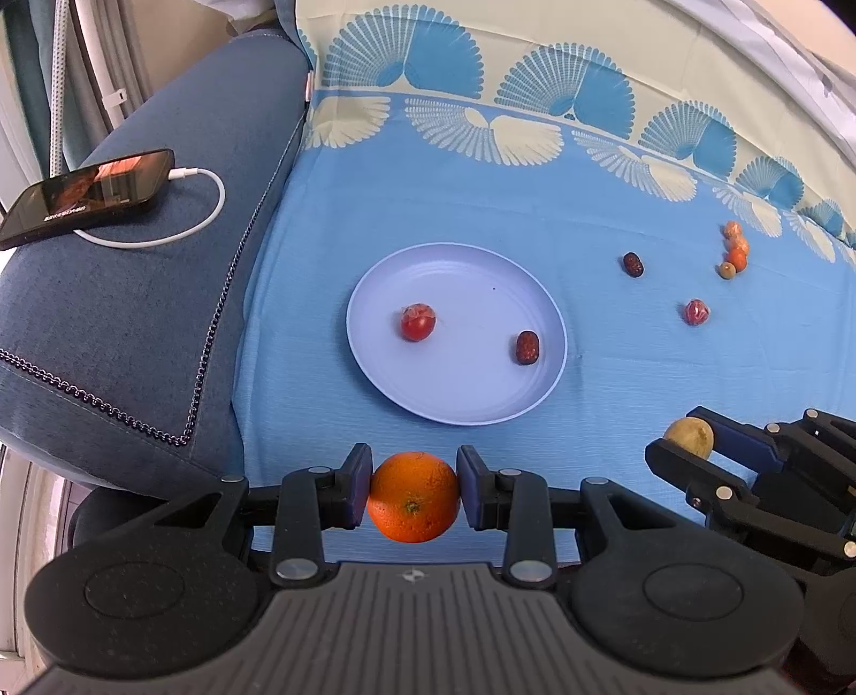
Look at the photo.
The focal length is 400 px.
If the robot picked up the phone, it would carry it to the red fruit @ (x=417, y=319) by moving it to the right in the frame.
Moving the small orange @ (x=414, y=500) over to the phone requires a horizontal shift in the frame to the left.
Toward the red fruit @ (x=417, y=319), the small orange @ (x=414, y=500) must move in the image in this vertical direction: up.
